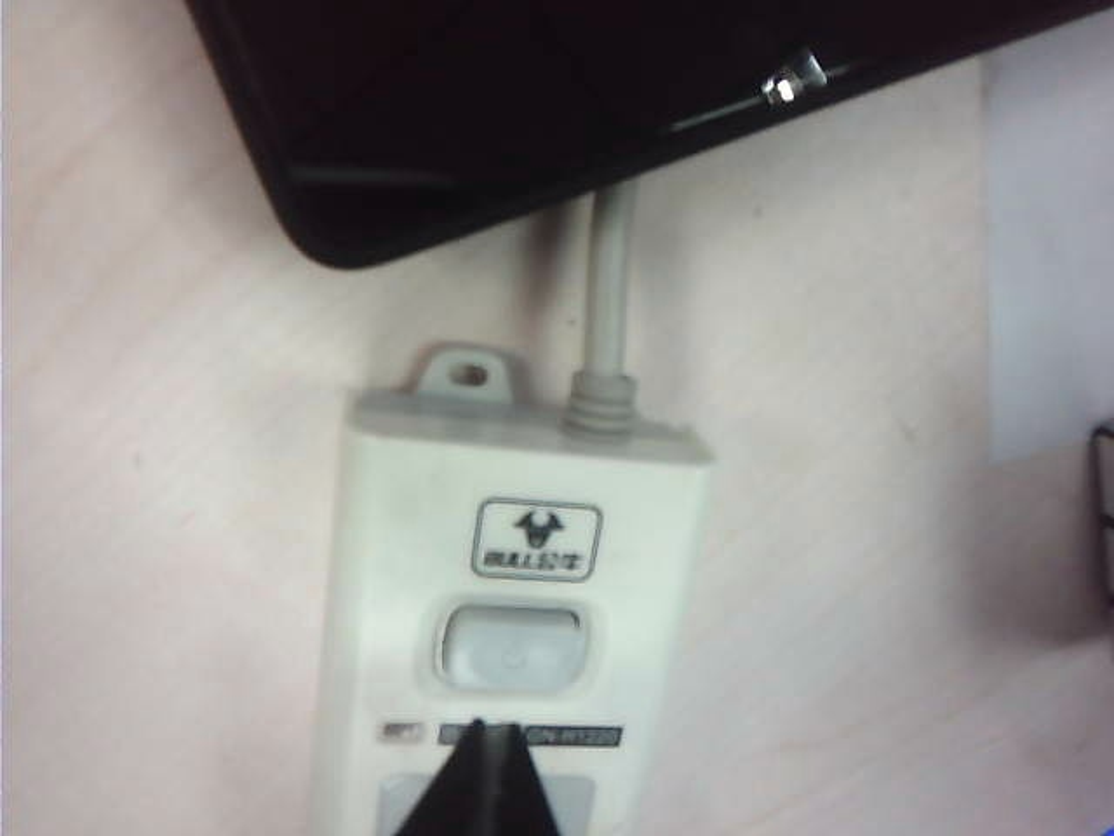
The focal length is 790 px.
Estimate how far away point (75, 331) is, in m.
0.130
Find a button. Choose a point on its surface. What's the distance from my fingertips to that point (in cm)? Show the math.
Where the fingertips would meet: pixel (494, 737), depth ≈ 9.5 cm
Button: pixel (512, 641), depth ≈ 12.1 cm
Forward = object depth - fingertip depth = 12.1 - 9.5 = 2.6 cm
Right of the fingertips ≈ 0.0 cm
Down from the fingertips ≈ -0.4 cm
Straight-line distance = √(forward² + right² + down²) = √(2.6² + 0.0² + (-0.4)²) = 2.6 cm
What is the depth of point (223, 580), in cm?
14.9
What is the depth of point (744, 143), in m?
0.138
